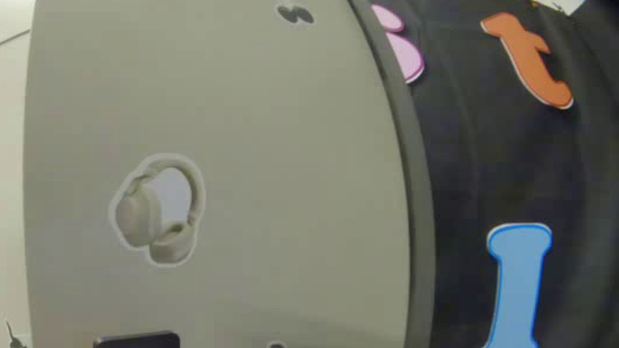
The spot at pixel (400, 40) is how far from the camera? ~72.3 cm.
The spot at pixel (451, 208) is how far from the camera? ~66.2 cm.
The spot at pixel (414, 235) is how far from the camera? ~27.0 cm.
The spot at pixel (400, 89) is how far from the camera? ~31.0 cm.
